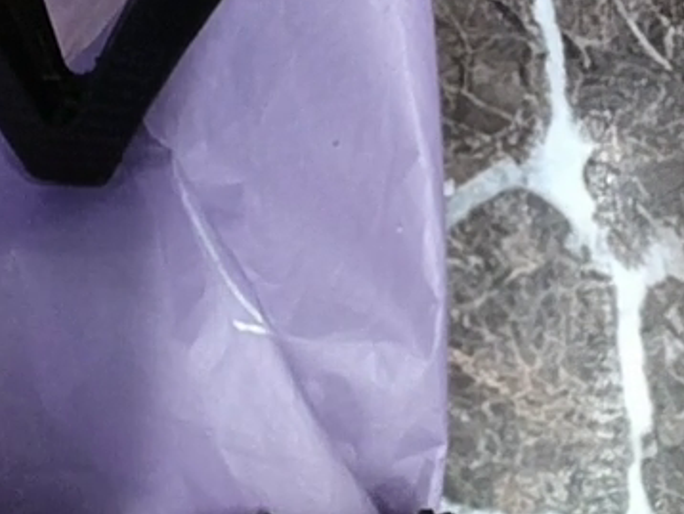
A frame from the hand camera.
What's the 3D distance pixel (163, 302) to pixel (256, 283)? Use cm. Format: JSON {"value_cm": 1.5}
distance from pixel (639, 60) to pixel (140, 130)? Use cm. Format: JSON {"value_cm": 9.9}
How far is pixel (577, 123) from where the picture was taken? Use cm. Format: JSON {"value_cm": 11.9}
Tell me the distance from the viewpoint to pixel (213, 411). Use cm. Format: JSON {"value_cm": 9.9}
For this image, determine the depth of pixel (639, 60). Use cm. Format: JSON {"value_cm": 12.1}
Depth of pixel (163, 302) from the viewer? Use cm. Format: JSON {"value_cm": 10.2}
